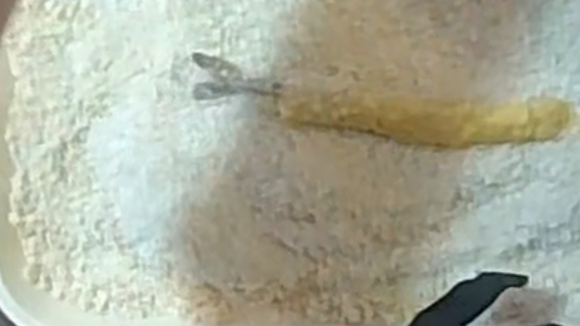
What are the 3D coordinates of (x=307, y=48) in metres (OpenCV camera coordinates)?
(0.008, -0.052, 0.463)

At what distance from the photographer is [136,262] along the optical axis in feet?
1.628

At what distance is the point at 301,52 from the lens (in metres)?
0.464

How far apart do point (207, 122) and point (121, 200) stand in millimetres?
56

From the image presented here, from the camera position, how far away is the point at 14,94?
50.2 cm

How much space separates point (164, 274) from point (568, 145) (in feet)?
0.652

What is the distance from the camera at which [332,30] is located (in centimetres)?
46.4

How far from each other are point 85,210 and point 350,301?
136 millimetres

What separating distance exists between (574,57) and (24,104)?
261 millimetres

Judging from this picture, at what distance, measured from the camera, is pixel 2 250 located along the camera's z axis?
50.0cm

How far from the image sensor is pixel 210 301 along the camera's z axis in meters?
0.487

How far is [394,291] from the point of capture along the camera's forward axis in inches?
18.65

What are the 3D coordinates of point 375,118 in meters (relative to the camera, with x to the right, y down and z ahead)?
(0.038, -0.020, 0.452)

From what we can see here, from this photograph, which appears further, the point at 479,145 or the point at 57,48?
the point at 57,48

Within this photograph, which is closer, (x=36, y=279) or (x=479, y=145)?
(x=479, y=145)

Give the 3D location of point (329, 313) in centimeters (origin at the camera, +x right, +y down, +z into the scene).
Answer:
(1.9, 7.1, 47.9)

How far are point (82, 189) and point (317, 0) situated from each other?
0.480 feet

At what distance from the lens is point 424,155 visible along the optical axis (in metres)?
0.462

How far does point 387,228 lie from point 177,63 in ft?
0.404

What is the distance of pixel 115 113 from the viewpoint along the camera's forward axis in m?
0.489
